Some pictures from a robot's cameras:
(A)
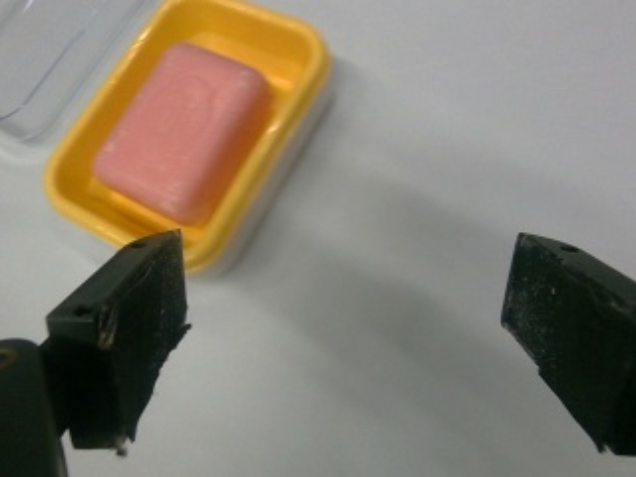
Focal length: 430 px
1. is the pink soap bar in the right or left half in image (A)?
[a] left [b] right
a
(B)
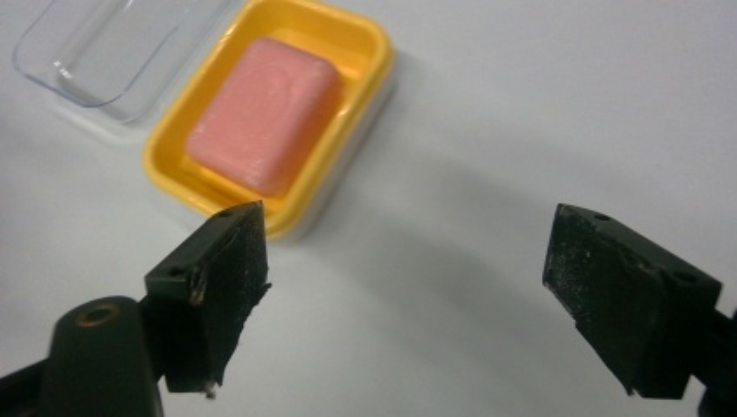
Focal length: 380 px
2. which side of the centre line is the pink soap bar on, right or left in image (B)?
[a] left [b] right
a
